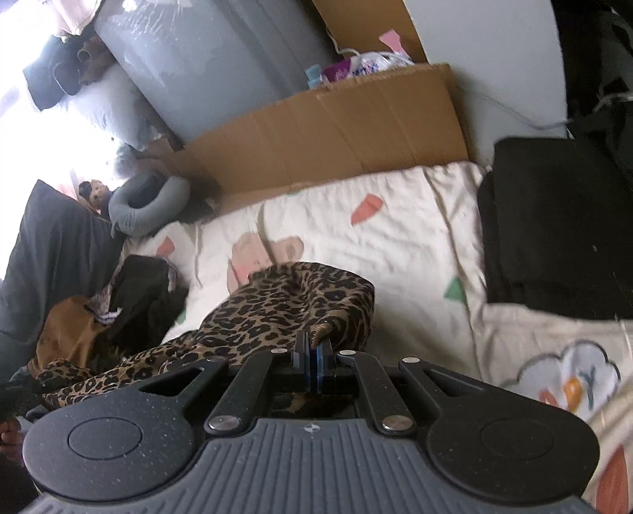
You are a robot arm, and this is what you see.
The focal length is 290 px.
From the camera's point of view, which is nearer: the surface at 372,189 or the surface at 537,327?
The surface at 537,327 is closer to the camera.
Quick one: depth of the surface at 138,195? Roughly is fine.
I'd estimate 33 in.
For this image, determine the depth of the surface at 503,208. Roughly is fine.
Roughly 14 in.
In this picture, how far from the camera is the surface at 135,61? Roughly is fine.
22 in, roughly.
